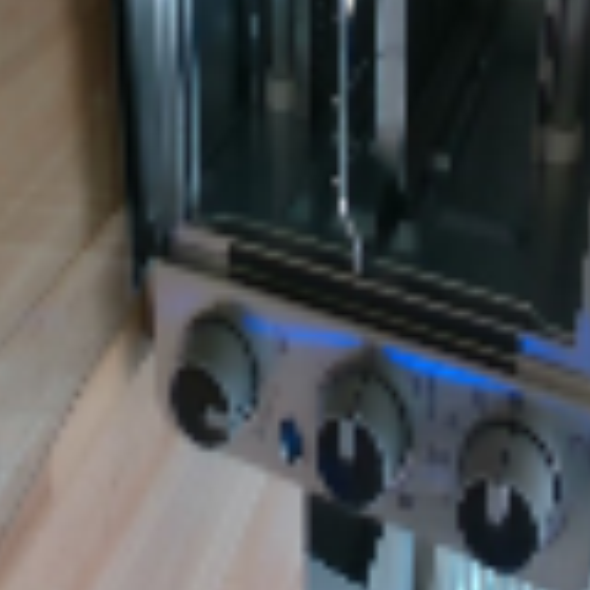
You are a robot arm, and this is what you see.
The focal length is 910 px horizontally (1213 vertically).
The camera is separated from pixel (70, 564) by 405 millimeters.
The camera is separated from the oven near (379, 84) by 358 millimeters.
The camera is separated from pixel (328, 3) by 445 millimeters.
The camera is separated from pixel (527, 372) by 346 millimeters.
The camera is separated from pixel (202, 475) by 538 millimeters.
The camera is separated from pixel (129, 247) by 410 millimeters.
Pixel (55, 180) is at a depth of 347 millimeters.
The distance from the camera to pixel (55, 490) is 384 millimeters.
